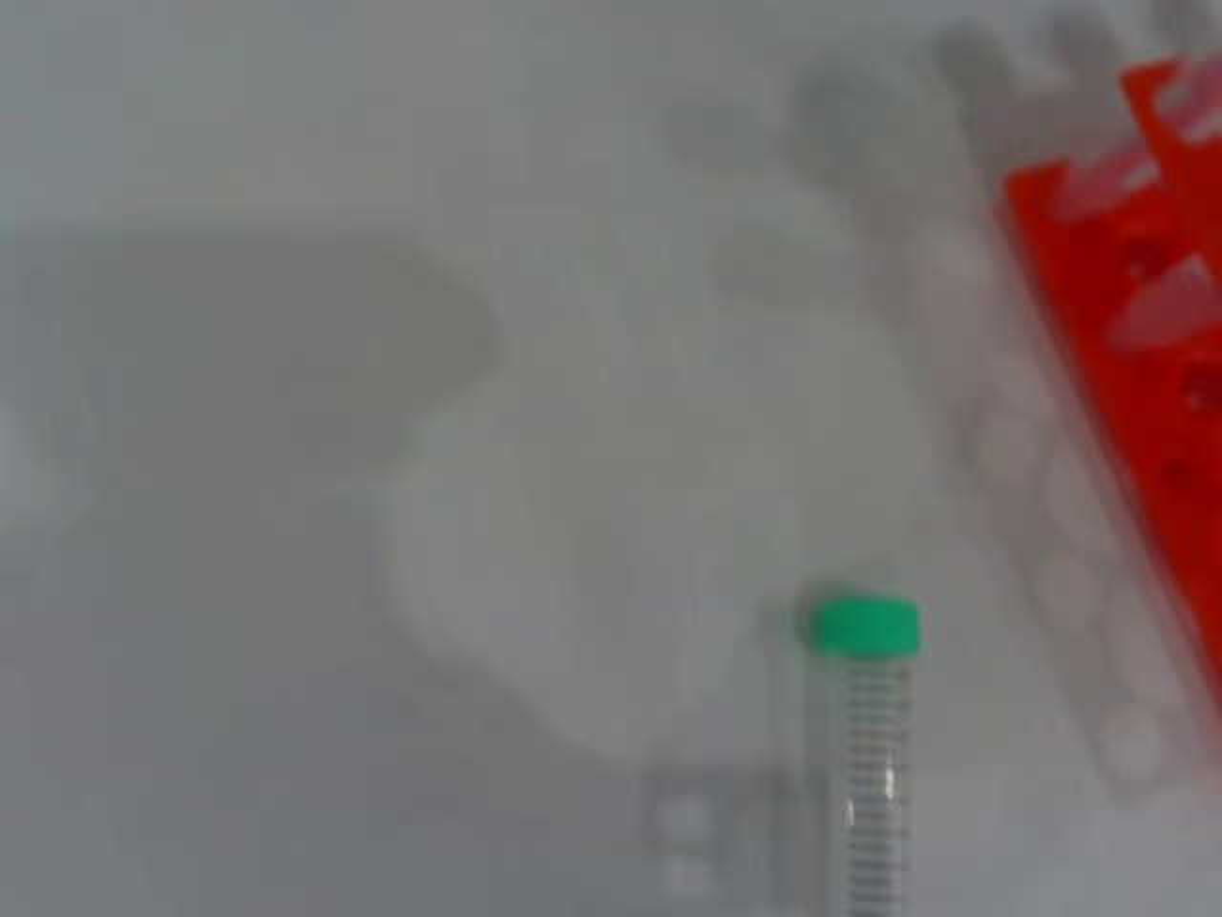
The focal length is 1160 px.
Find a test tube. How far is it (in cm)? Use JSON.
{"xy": [863, 639], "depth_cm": 25.0}
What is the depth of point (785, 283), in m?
0.280
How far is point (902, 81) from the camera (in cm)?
30.6
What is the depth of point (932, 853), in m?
0.250
